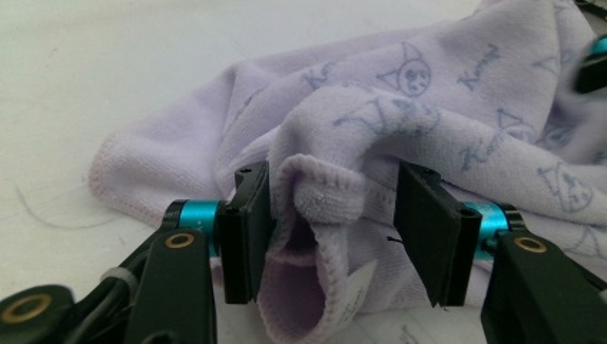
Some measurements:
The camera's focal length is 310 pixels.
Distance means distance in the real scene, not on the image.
- the spot at <35, 225>–the spot at <238, 45> distance: 17 centimetres.
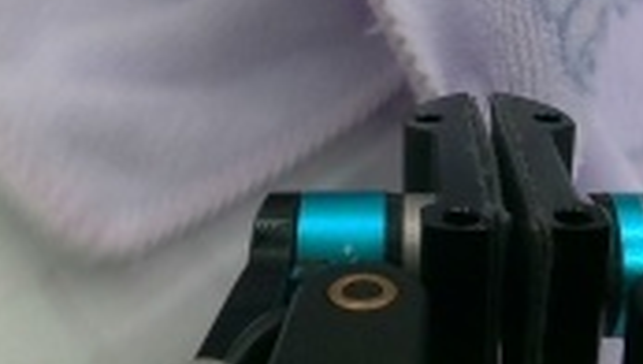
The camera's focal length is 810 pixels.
- the spot at <499, 310>–the spot at <16, 102> distance: 9 centimetres.
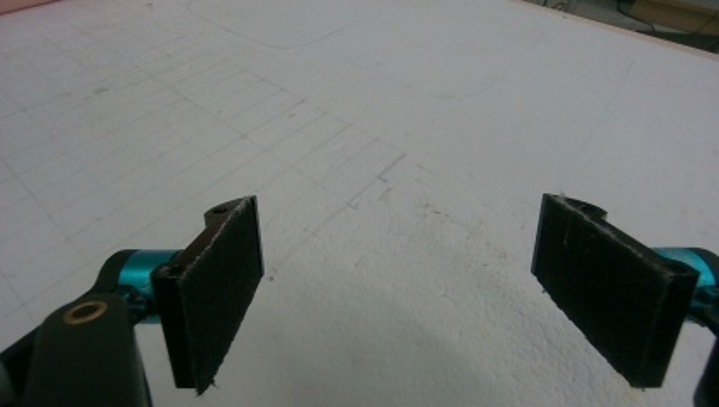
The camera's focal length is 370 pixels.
- the spot at <648, 362>–the spot at <60, 78> distance: 32 centimetres.
